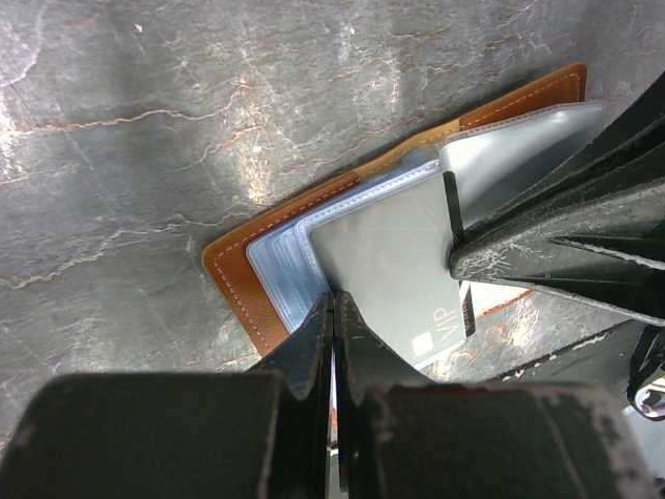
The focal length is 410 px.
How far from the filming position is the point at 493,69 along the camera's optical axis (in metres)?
0.150

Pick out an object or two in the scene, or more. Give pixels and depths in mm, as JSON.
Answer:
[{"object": "grey credit card", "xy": [395, 268], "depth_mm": 153}]

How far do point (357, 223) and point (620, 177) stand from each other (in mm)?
83

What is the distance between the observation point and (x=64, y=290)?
0.381 ft

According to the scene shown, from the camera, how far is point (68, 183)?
0.347ft

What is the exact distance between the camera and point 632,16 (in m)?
0.171

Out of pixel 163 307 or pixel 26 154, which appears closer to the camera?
pixel 26 154

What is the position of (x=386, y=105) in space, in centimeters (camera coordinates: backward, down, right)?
(-13.7, -4.8, 1.8)

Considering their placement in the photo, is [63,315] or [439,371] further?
[439,371]

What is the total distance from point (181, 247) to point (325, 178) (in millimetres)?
51

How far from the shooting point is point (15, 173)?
100 millimetres

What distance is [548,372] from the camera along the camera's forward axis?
0.278 meters

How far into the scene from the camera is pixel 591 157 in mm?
136

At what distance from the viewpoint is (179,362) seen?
14.3 centimetres

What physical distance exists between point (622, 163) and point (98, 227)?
0.159 m

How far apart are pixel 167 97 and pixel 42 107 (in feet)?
0.092

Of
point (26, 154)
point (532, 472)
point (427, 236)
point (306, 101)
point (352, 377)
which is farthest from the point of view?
point (427, 236)

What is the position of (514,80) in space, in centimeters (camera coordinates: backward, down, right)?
(-15.7, -6.5, 7.0)
